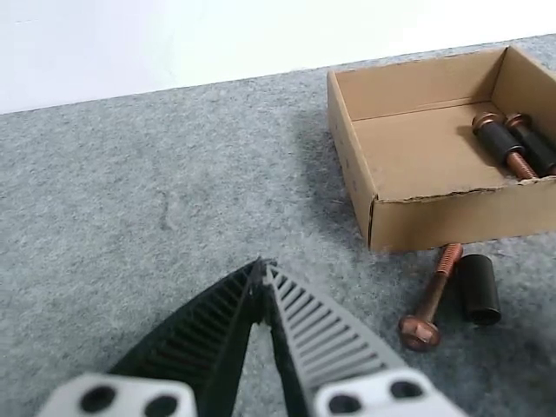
- Looking at this picture, how long is the sleeve at [479, 289], in millimetres? Answer in a sentence.
- The overall length of the sleeve at [479, 289] works out to 38 millimetres.
- distance from camera to the sleeve at [479, 289], in millimetres? Answer in a sentence.
- The sleeve at [479, 289] lies at roughly 203 millimetres from the camera.
